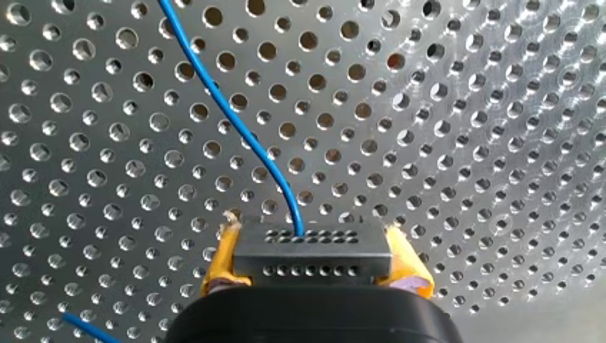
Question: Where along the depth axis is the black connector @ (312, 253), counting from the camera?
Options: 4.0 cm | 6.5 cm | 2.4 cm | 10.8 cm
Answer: 10.8 cm

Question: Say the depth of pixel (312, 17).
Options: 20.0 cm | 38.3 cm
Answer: 20.0 cm

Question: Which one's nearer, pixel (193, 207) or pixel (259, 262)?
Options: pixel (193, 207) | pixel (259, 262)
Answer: pixel (259, 262)

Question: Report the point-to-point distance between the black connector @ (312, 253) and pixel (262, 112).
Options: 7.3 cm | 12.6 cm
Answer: 12.6 cm

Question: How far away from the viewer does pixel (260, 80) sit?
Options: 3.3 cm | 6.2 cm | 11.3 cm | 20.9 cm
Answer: 20.9 cm

